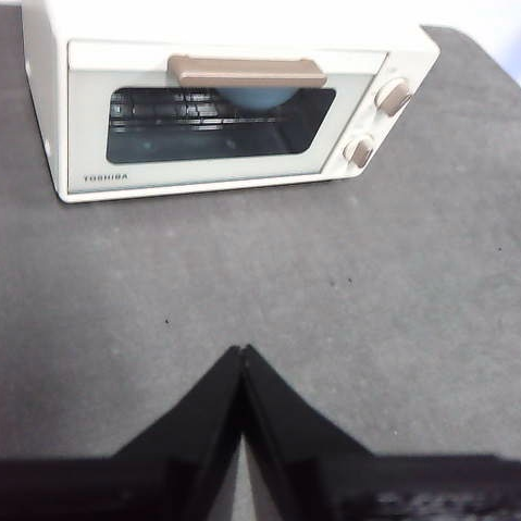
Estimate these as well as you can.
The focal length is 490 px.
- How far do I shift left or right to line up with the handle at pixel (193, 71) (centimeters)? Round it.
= 4 to the left
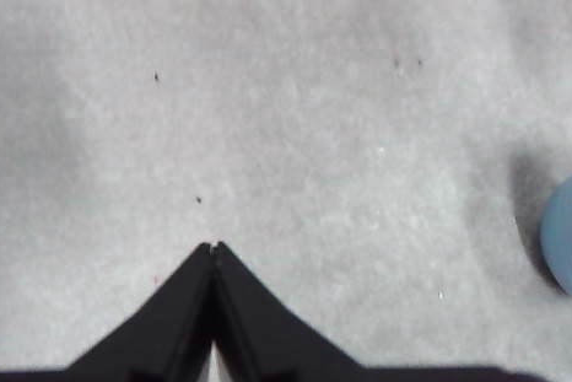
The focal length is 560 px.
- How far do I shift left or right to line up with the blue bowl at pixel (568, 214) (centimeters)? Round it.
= 25 to the right
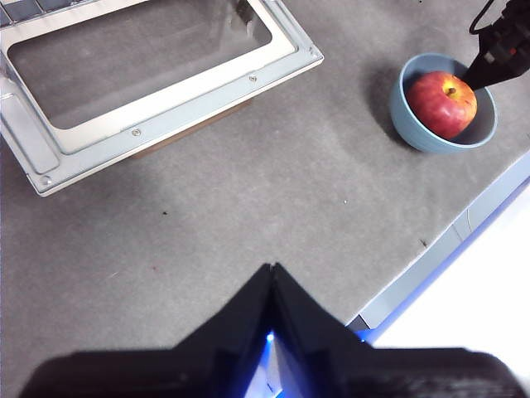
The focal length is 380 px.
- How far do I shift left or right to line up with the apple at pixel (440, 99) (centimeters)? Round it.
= 18 to the right
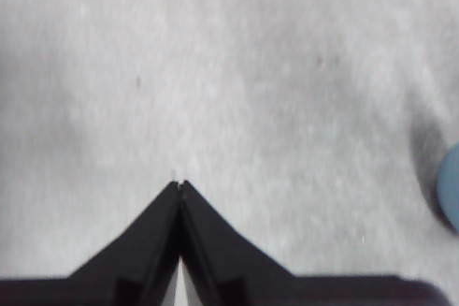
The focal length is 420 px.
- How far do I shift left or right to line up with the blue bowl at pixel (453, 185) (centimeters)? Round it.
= 25 to the right
